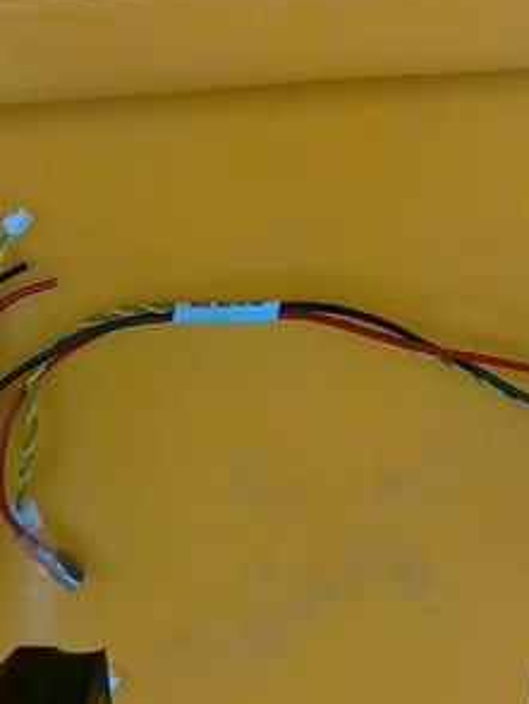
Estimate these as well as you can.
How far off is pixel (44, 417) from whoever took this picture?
Roughly 23.6 centimetres.
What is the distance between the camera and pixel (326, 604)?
It's 25.9 centimetres away.
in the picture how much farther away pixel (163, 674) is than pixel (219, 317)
Around 5.0 centimetres, I think.
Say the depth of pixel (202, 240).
Looks like 21.3 centimetres.
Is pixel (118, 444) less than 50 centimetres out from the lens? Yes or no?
Yes
